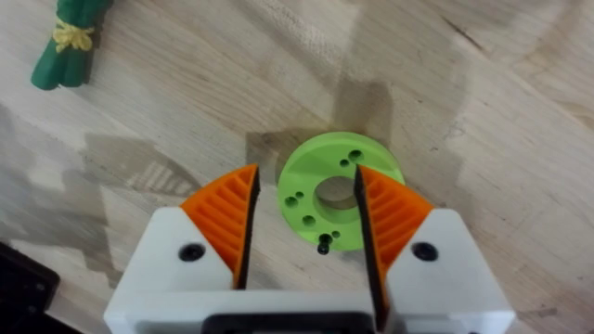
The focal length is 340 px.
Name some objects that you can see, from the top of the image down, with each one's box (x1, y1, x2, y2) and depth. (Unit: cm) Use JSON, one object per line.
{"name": "green bundle", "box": [32, 0, 110, 90], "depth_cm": 21.9}
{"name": "green plastic ring", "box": [278, 132, 404, 250], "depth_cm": 22.3}
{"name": "black plastic part", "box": [317, 234, 333, 255], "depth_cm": 24.7}
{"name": "black plastic part", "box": [411, 242, 438, 262], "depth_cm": 9.3}
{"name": "black plastic part", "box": [0, 243, 79, 334], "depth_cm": 34.1}
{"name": "black plastic part", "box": [178, 243, 205, 262], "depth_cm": 9.4}

